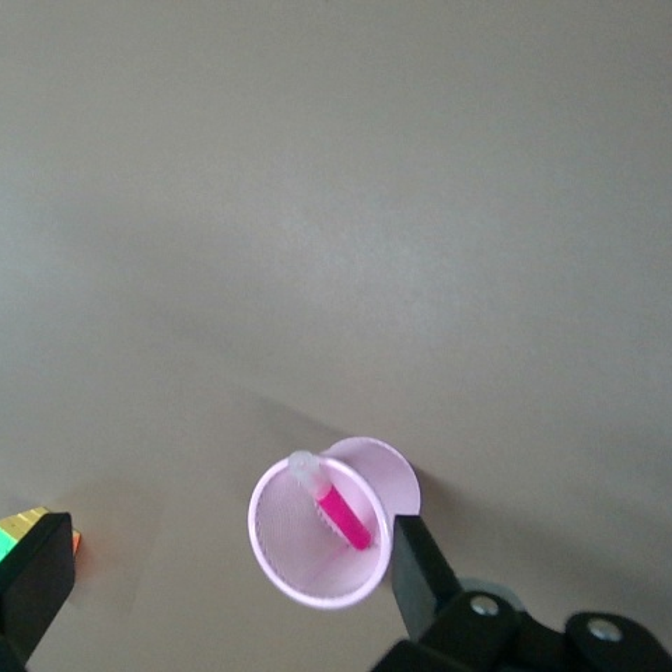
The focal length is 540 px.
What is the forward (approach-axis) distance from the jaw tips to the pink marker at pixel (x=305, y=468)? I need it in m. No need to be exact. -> 0.14 m.
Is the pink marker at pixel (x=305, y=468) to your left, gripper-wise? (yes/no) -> No.
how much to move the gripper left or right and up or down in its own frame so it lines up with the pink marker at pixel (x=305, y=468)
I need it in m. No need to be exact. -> Right by 0.03 m / down by 0.02 m.
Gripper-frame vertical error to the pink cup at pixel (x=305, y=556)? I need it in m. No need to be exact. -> Down by 0.10 m.
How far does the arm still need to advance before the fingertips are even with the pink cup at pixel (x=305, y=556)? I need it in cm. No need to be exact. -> 19 cm.
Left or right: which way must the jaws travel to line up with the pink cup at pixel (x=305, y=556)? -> Right.
